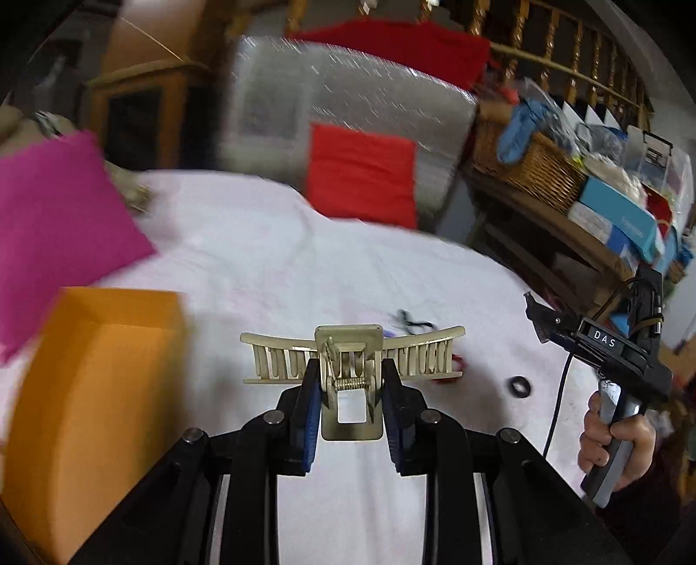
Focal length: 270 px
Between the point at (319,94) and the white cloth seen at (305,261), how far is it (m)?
Just about 0.727 meters.
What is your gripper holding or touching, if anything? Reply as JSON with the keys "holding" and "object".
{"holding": true, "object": "claw-style hair clip"}
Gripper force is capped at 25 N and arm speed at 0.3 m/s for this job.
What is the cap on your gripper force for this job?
My gripper force is capped at 25 N.
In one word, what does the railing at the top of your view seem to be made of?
Wood
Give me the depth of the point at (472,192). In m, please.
I'd say 1.094 meters.
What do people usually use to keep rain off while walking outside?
An umbrella
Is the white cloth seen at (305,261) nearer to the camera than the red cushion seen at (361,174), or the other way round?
The white cloth sits closer.
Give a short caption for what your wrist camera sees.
Gripper holding a hair clip over a bed
